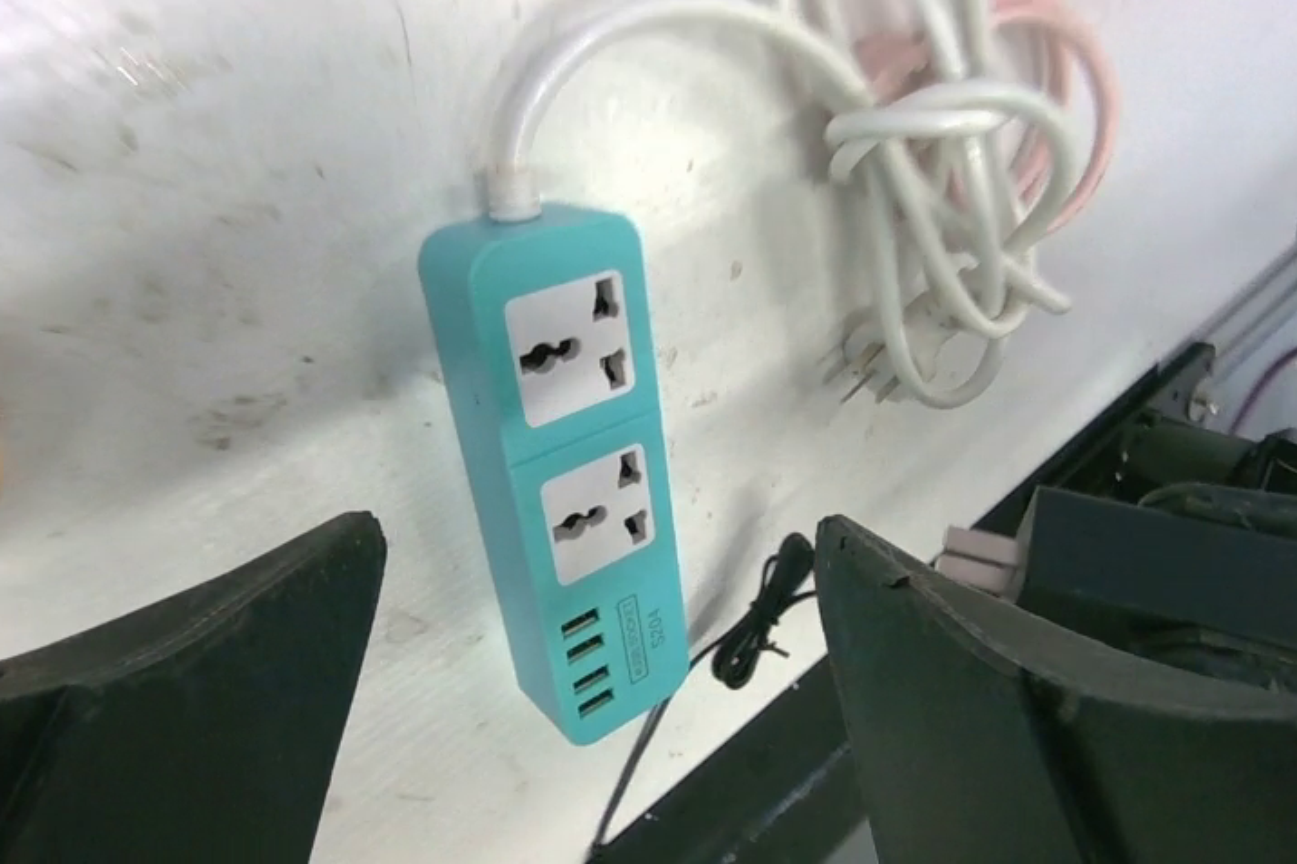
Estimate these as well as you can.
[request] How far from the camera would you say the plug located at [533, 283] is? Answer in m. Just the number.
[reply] 0.186
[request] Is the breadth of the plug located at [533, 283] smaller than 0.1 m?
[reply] Yep
